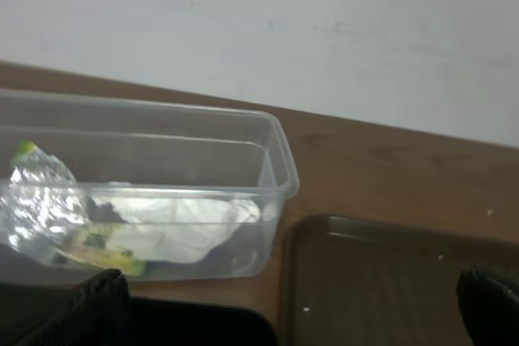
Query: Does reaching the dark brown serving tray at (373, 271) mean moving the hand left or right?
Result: right
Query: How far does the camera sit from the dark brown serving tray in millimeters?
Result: 327
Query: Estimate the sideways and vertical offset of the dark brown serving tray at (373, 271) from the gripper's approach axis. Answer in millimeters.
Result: 75 right and 163 down
